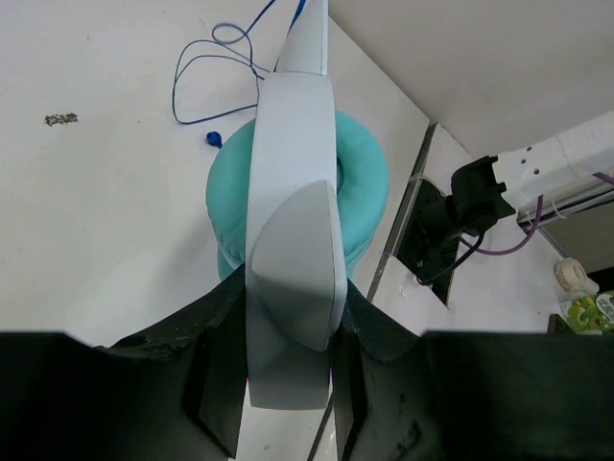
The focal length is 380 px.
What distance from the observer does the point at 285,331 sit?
4.75 inches

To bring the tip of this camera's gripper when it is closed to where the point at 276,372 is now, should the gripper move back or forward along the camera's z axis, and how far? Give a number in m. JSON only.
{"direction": "back", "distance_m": 0.026}

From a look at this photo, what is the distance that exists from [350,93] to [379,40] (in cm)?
16.4

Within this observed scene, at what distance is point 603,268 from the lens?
2868 mm

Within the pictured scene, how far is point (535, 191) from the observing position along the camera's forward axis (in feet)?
1.518

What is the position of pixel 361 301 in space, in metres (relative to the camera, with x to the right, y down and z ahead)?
(0.016, 0.019, 0.110)

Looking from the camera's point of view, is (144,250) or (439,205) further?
(439,205)

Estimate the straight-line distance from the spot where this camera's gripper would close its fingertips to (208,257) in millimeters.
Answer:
256

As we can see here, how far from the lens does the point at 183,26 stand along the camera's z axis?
49.8 cm

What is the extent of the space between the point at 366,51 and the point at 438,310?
20.79 inches

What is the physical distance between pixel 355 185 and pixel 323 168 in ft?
0.112

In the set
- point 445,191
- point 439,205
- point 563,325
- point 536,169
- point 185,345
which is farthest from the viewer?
point 563,325

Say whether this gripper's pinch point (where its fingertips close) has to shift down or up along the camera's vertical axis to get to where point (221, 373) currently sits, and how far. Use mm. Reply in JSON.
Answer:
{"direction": "down", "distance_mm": 19}

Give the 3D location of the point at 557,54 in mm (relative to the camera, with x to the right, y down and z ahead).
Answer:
(422, -302, 627)

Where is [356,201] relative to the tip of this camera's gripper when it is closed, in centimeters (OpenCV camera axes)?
(2.7, -3.0, 0.7)

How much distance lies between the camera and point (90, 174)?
353 mm

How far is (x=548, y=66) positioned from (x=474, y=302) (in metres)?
0.426

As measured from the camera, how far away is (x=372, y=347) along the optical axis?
0.238 feet

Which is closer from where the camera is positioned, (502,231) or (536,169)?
(536,169)

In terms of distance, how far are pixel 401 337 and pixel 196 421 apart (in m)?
0.046

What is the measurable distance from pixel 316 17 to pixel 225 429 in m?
0.157

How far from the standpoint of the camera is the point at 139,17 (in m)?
0.462

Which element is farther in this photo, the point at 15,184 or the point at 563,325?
the point at 563,325

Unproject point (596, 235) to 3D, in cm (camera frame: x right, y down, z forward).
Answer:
(208.5, 1.3, 268.6)

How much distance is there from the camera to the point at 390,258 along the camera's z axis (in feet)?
1.759

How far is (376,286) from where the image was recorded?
504 mm

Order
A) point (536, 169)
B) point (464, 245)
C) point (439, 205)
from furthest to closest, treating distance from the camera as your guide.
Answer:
1. point (464, 245)
2. point (439, 205)
3. point (536, 169)
